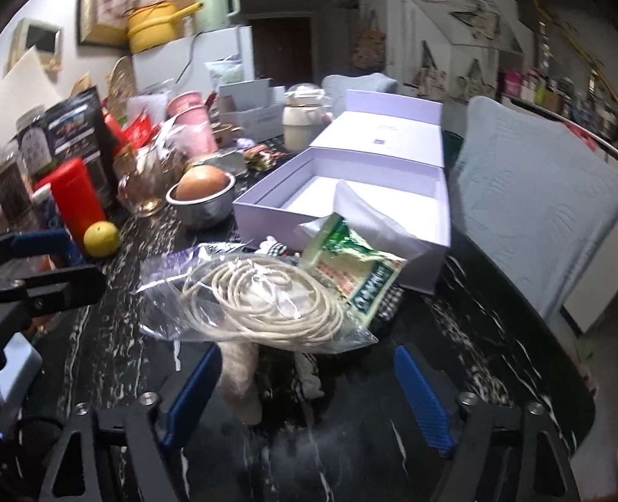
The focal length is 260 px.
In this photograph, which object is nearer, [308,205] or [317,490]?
[317,490]

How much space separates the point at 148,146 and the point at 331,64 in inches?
133.82

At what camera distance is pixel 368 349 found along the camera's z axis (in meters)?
0.19

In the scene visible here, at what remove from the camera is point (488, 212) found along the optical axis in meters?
0.47

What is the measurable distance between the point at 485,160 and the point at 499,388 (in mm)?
523

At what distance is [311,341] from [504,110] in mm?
667

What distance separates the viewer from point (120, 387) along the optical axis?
0.521 ft

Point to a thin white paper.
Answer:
(356,208)

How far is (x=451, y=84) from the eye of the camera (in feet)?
5.52

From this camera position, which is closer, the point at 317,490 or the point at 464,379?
the point at 317,490

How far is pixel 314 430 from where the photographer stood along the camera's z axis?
14.3 centimetres

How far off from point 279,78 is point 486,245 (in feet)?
12.63

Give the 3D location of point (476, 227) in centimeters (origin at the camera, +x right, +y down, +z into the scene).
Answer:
(37.4, -6.1, 49.3)

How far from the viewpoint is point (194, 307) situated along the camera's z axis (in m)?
0.13

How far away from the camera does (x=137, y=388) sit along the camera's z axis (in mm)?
161

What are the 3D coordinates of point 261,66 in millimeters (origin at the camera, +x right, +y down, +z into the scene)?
(-679, -2726, 3057)

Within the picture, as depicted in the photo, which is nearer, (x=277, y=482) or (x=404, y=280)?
(x=277, y=482)

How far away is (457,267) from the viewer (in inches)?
10.37
